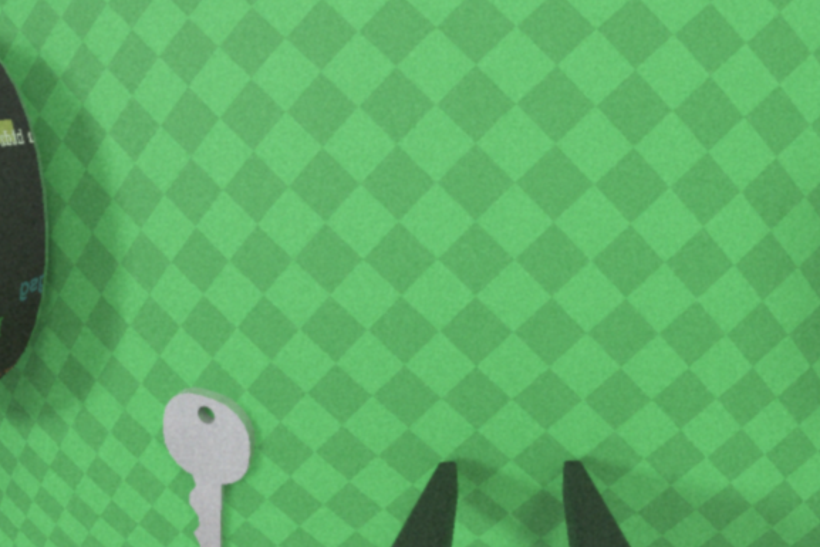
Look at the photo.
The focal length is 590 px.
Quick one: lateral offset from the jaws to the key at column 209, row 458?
left by 6.0 centimeters

